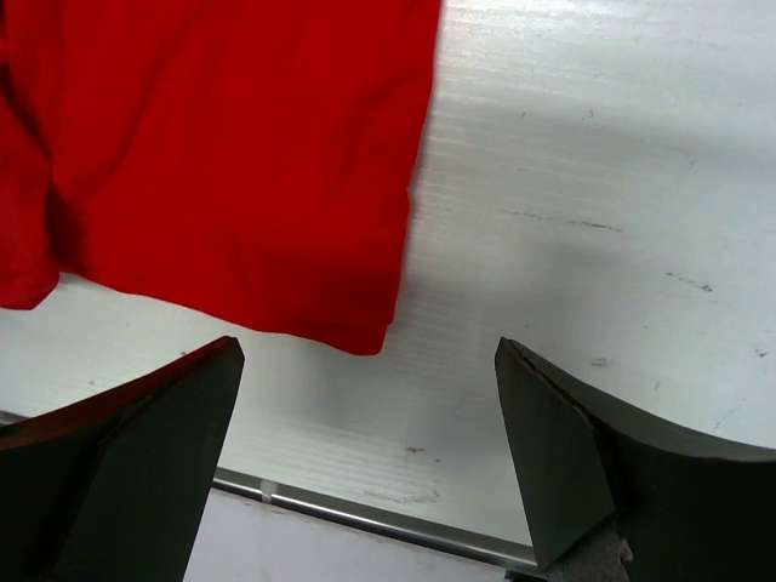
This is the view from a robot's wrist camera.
* **the red t-shirt at [209, 157] side relative to gripper (left/right):** Left.
* **remaining TCP advance to the red t-shirt at [209, 157]:** 58 mm.
